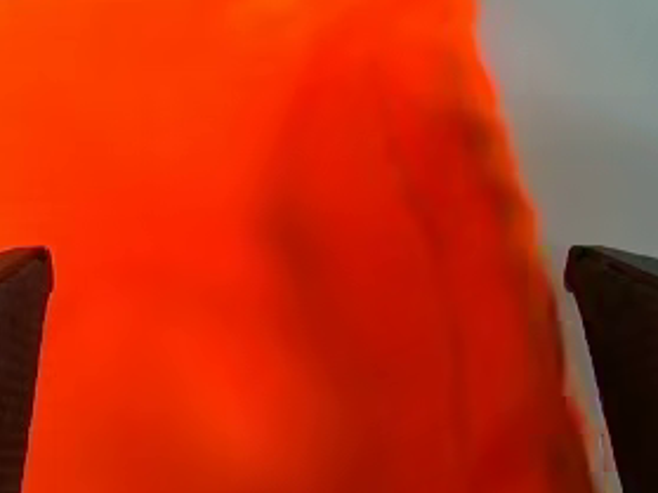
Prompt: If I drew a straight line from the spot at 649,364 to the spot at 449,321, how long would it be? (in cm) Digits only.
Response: 3.3

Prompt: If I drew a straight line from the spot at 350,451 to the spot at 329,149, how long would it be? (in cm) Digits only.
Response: 4.5

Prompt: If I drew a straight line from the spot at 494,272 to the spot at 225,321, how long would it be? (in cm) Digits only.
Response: 3.5

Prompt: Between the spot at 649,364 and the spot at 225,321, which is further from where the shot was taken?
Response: spot at 225,321

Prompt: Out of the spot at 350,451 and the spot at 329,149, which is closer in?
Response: spot at 350,451

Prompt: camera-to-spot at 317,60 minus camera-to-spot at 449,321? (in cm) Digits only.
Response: 2.1

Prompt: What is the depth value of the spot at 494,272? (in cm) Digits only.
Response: 12.2

